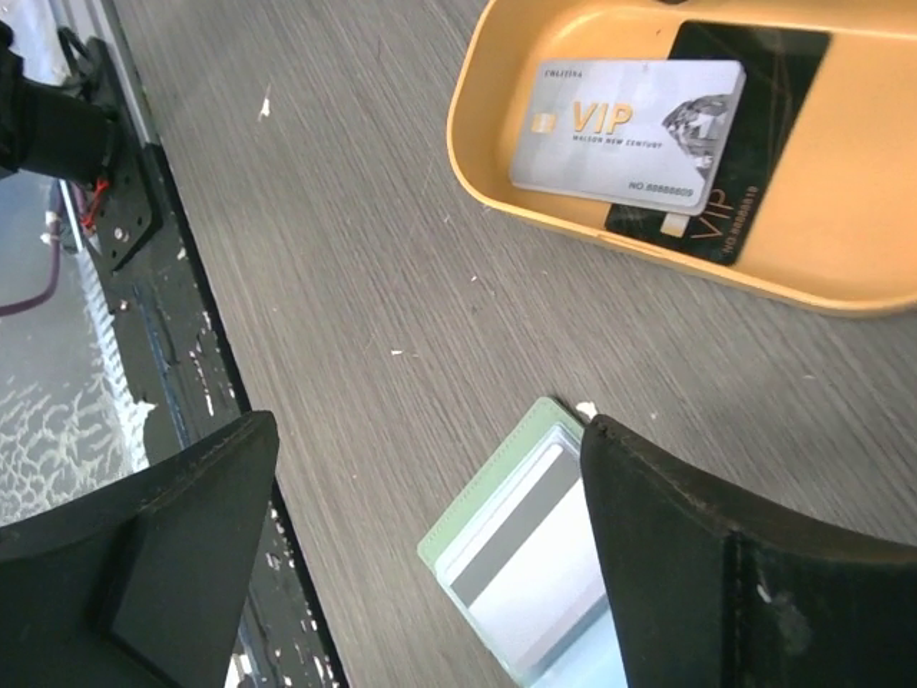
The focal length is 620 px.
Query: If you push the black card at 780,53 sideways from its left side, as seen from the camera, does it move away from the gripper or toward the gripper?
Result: away from the gripper
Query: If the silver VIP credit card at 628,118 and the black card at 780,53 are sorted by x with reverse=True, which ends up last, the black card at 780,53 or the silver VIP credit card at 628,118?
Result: the silver VIP credit card
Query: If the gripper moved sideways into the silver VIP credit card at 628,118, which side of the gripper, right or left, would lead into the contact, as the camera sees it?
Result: right
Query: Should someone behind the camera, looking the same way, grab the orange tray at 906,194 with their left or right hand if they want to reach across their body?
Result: left
